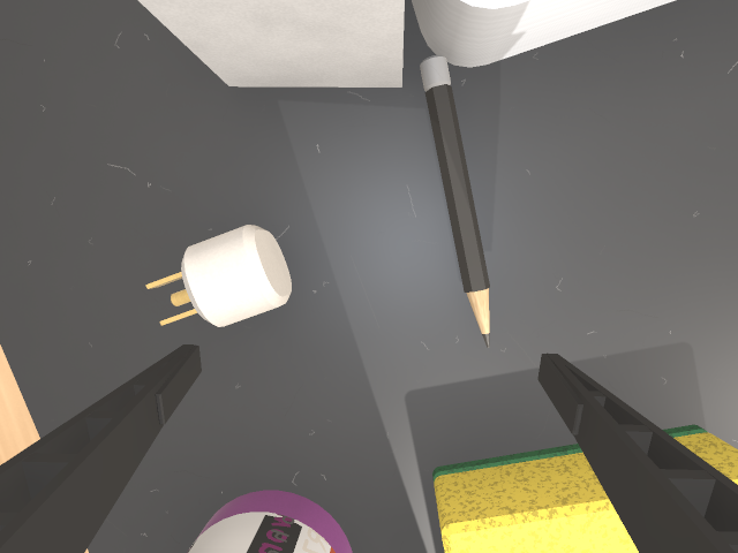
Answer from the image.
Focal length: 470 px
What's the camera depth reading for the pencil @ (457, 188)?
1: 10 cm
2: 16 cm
2
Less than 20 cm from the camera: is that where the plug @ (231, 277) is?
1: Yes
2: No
1
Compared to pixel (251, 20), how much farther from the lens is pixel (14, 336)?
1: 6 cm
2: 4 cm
1
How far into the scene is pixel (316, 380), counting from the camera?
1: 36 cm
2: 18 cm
2
